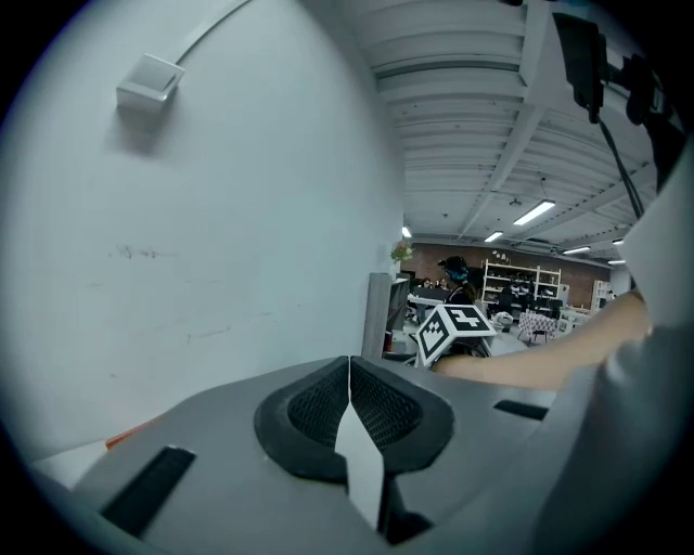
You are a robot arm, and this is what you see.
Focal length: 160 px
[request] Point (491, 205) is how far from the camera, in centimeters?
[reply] roughly 259 centimetres
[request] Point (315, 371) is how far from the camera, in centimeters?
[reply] roughly 9 centimetres
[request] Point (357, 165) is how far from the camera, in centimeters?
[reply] roughly 69 centimetres
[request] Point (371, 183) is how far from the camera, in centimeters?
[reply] roughly 86 centimetres
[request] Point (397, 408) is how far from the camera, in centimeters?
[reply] roughly 7 centimetres
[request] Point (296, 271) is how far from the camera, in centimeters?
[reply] roughly 45 centimetres
